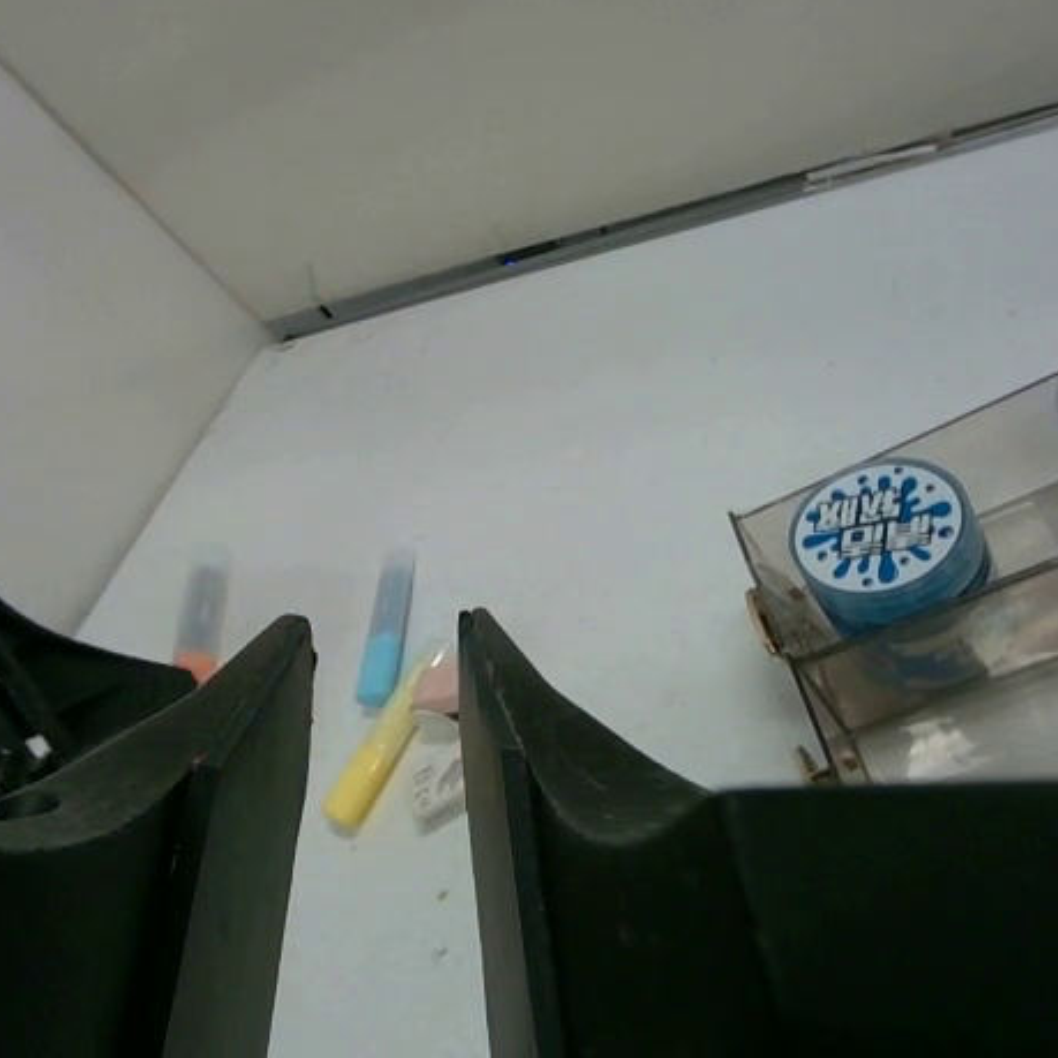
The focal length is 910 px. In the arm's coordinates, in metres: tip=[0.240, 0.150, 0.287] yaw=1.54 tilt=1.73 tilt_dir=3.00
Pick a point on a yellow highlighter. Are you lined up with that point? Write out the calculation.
Yellow highlighter: at (379, 752)
Where the gripper would land if lowered straight down: below the image
Offset right in the image: about -0.193 m
Offset up in the image: about 0.202 m
Image right, in the arm's axes = (cos(yaw), sin(yaw)) = (cos(1.54), sin(1.54)) = (0.031, 1.000)
Image up, in the arm's axes = (-sin(yaw), cos(yaw)) = (-1.000, 0.031)
Move = offset right * image right + offset up * image up = -0.193 * (0.031, 1.000) + 0.202 * (-1.000, 0.031) = (-0.208, -0.187) m
Target = tip + move = (0.240, 0.150) + (-0.208, -0.187) = (0.032, -0.037) m
Distance to move = sqrt((-0.208)^2 + (-0.187)^2) = 0.280 m
Lined up (within 0.02 m)? 0.280 >= 0.02, so no
